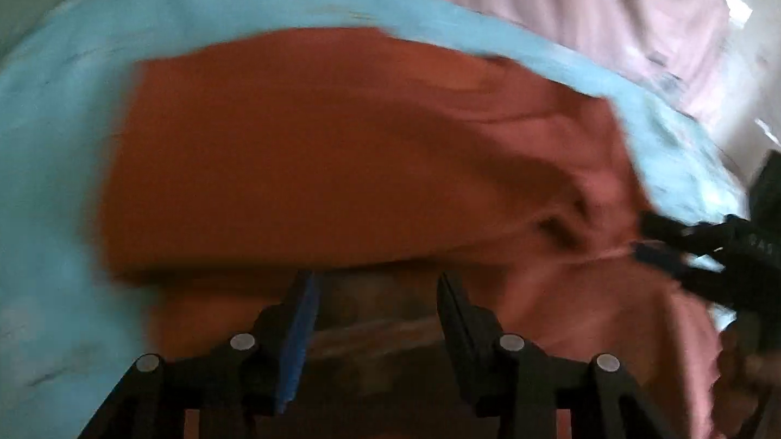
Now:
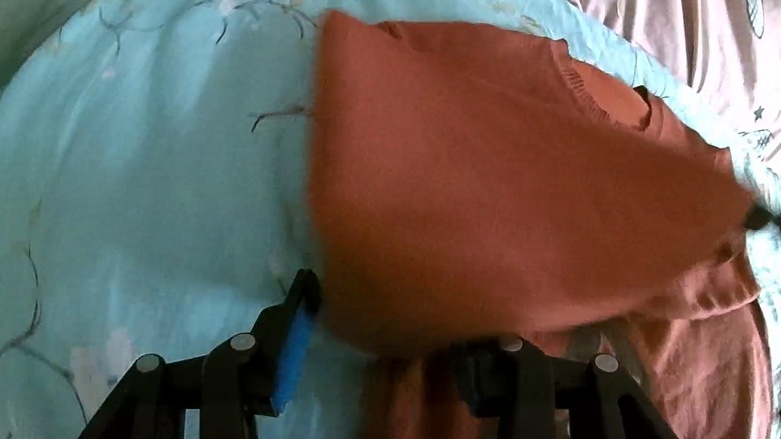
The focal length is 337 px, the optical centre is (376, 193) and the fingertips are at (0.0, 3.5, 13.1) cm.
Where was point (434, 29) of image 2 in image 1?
[244, 43]
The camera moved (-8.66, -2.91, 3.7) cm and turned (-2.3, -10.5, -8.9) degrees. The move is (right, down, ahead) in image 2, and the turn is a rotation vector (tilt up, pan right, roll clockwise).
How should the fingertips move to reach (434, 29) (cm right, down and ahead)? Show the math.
In image 1: (244, 43)
Lens distortion: too large to triangulate
Depth ≈ 22.2 cm
Right of the camera ≈ 4.3 cm
Down from the camera ≈ -11.9 cm
Offset = (right, down, depth) − fingertips = (4.3, -11.9, 22.2) − (0.0, 3.5, 13.1) = (4.3, -15.4, 9.1) cm
Would closing now pinch that exact spot? no
